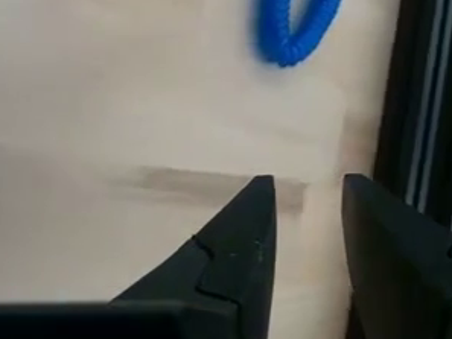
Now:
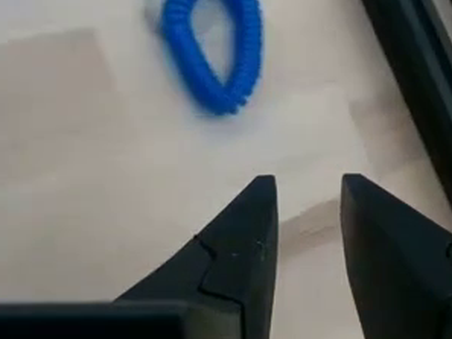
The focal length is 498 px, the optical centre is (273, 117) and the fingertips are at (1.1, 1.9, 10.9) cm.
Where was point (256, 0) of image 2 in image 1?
out of view
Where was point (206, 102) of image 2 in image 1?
[264, 44]
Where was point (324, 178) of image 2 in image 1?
[297, 161]
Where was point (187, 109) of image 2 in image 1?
[243, 40]
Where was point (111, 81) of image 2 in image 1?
out of view
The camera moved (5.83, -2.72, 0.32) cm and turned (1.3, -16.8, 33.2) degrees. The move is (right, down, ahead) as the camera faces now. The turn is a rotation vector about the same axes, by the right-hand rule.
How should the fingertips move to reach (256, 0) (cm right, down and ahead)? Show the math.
In image 1: out of view, so can't triangulate
Depth by eye ≈ 19.2 cm
Right of the camera = (x - centre x) · depth / focal length = (256 - 273) · 19.2 / 498 = -0.7 cm
Down from the camera = (y - centre y) · depth / focal length = (0 - 117) · 19.2 / 498 = -4.5 cm
Offset = (right, down, depth) - fingertips = (-0.7, -4.5, 19.2) - (1.1, 1.9, 10.9) = (-1.8, -6.4, 8.3) cm
Would the fingertips close on that exact spot? no
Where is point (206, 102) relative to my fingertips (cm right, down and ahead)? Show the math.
In image 1: (264, 44)
Lens distortion: small
Without the rotation = (264, 44) rotated by (-1.3, 16.8, -33.2) degrees = (368, 28)
Disparity in x = 368 - 206 = 162 px
Pixels from centre = 368 - 273 = 95 px
Depth = (focal length · move right - pixels from centre · move ahead) / disparity = (498 · 5.83 - 95 · 0.32) / 162 = (2903.34 - 30.4) / 162 = 2872.94 / 162 = 17.7 cm
Right of the camera = (x - centre x) · depth / focal length = (206 - 273) · 17.7 / 498 = -2.4 cm
Down from the camera = (y - centre y) · depth / focal length = (102 - 117) · 17.7 / 498 = -0.5 cm
Offset = (right, down, depth) - fingertips = (-2.4, -0.5, 17.7) - (1.1, 1.9, 10.9) = (-3.5, -2.4, 6.8) cm
Would the fingertips close on that exact spot? no
